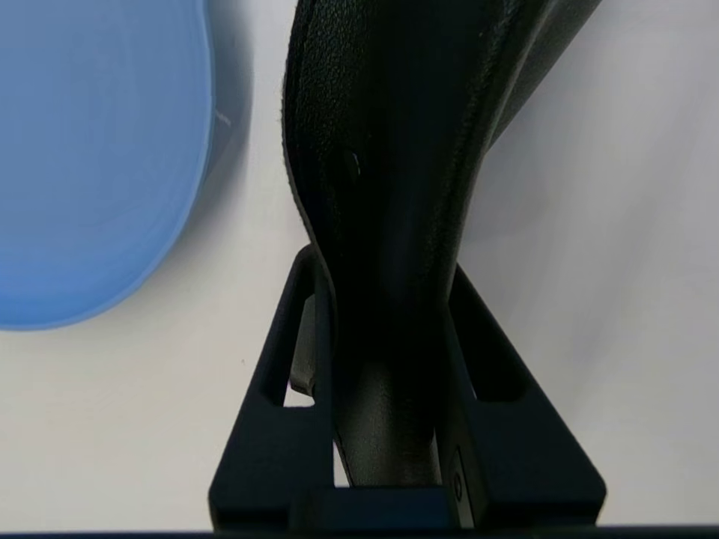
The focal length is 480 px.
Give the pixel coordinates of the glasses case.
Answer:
(385,165)

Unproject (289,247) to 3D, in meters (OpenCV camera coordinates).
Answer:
(-0.029, -0.009, 0.195)

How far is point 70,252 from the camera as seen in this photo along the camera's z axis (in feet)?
0.648

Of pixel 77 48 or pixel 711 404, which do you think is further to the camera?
pixel 711 404

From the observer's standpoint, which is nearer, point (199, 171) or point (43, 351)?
point (199, 171)

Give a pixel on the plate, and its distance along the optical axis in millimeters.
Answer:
(19, 165), 190 millimeters

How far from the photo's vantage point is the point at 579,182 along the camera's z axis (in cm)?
17.4

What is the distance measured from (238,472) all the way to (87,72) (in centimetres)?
17.2

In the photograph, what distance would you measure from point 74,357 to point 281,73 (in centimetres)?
16.8

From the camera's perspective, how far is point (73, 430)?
246 millimetres

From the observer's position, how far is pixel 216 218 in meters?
0.194

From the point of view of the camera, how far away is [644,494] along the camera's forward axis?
0.719 ft

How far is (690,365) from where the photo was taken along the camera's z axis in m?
0.194

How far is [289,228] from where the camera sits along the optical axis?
192 mm

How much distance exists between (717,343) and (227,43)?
21.5cm

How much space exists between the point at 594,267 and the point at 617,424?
0.074 m

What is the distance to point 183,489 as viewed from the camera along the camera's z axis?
0.826 ft

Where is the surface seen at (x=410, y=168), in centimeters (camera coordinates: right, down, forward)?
(0.8, -1.6, 7.6)

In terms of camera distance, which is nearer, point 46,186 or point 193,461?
point 46,186
